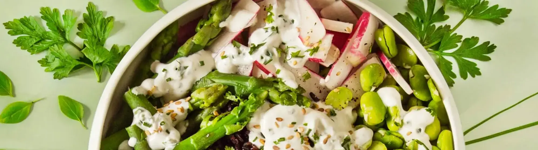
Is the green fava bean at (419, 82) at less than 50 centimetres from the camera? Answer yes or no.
yes
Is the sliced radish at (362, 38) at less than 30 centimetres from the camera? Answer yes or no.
no
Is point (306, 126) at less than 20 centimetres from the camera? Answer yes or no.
no
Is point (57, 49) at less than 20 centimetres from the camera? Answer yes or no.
no
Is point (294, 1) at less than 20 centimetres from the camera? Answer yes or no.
no
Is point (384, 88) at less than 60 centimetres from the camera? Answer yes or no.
yes
